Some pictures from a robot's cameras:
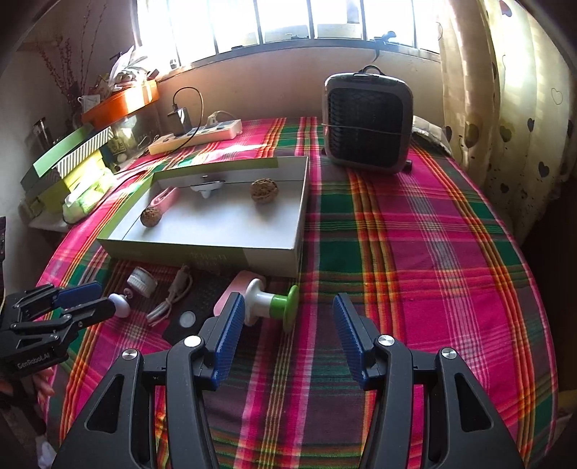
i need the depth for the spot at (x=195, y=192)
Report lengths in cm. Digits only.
28.7
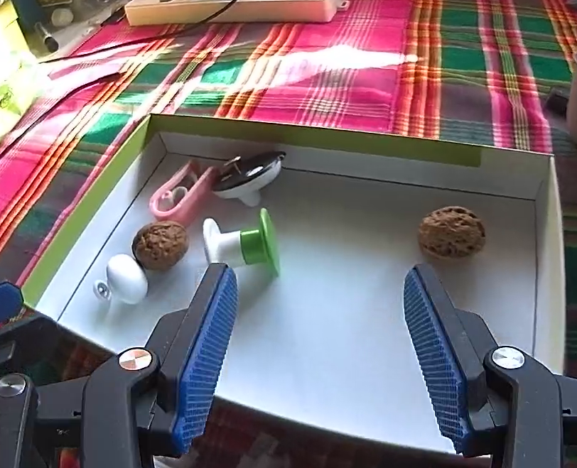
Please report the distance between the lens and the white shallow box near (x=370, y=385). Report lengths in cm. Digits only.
17.7
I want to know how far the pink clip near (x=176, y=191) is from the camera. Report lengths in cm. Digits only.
24.8
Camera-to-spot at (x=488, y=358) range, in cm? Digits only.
7.9
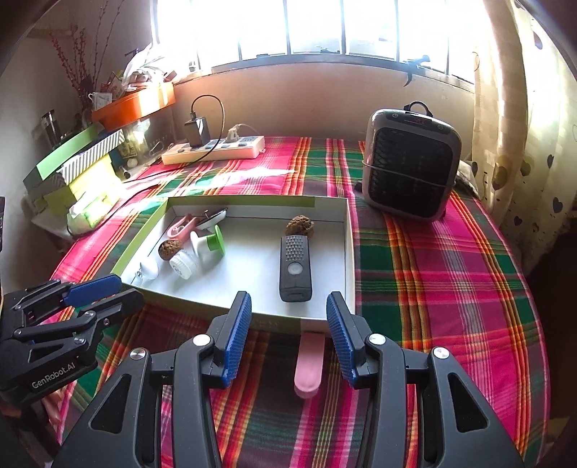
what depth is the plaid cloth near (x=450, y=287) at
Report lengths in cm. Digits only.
18.2
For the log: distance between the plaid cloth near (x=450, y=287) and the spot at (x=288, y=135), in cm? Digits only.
53.6
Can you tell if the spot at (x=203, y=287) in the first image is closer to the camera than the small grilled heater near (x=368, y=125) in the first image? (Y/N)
Y.
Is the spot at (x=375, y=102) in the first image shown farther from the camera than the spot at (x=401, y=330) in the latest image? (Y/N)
Y.
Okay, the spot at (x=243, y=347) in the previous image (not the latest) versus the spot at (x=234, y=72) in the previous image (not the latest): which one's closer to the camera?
spot at (x=243, y=347) in the previous image (not the latest)
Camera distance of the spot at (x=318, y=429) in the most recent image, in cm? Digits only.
11.3
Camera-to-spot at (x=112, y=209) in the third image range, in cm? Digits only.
34.5
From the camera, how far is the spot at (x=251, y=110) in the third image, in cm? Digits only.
53.3
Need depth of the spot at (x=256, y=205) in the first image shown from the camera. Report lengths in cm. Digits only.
24.8
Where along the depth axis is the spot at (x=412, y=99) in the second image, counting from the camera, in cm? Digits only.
28.3
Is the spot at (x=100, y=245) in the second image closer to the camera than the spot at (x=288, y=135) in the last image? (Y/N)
Y.
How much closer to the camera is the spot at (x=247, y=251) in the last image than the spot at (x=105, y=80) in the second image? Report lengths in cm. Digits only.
13.6
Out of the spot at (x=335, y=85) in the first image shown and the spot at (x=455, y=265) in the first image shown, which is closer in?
spot at (x=455, y=265) in the first image shown
